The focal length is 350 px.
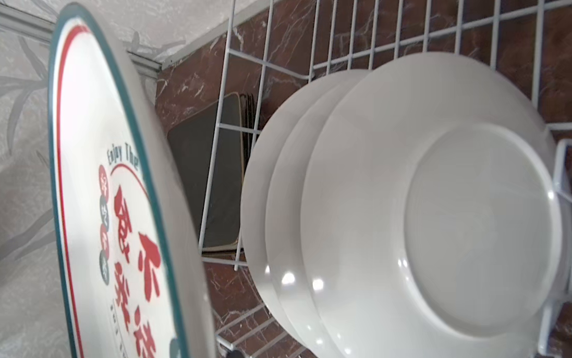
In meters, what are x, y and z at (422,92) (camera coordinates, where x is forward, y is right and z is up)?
(0.215, 0.072, 0.045)

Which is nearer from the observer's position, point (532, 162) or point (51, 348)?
point (532, 162)

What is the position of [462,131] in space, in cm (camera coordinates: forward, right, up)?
(21.6, 9.2, 2.5)

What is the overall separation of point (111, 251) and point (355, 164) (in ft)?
0.429

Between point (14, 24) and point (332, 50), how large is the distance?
61.2 centimetres

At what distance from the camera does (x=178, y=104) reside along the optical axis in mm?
687

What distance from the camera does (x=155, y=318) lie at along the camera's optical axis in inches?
4.76

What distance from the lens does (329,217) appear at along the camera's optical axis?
196 mm

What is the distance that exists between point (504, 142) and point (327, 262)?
0.122 meters

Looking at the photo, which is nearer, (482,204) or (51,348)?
(482,204)

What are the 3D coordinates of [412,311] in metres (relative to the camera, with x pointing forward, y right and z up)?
(0.199, 0.060, -0.062)

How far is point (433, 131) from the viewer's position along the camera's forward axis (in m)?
0.208

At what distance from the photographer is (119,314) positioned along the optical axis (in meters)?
0.160

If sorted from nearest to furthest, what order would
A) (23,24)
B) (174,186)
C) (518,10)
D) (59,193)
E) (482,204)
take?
(174,186) → (59,193) → (482,204) → (518,10) → (23,24)

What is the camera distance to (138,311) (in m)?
0.136

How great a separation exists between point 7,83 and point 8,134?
95 millimetres

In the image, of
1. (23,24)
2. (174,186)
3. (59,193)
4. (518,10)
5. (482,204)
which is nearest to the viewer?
(174,186)

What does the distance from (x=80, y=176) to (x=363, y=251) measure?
15.2 centimetres

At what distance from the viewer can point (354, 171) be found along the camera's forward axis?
0.195m

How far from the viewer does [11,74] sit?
0.592 m

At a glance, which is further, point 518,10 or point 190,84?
point 190,84

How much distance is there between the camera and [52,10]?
1.932 feet

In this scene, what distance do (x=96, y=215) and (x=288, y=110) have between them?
0.140 m
